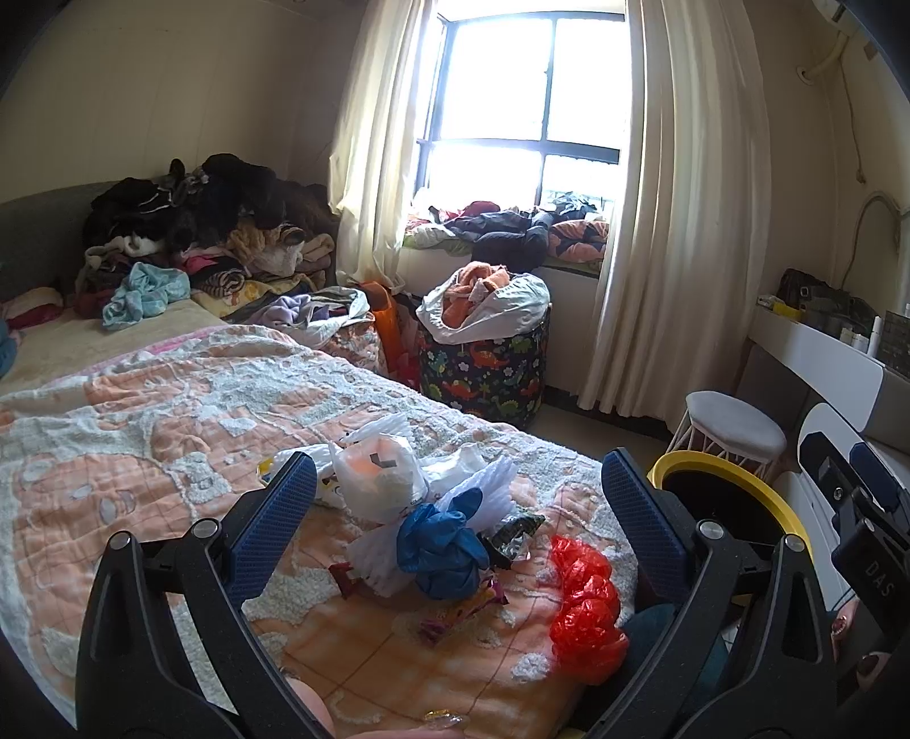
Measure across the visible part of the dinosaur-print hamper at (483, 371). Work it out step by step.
True span ≈ 50.5 cm
Endpoints: (420, 375), (545, 368)
Span in pixels = √((545 - 420)² + (375 - 368)²) = 125 px
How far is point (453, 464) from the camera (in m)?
0.300
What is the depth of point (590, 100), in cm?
169.0
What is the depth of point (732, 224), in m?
0.936
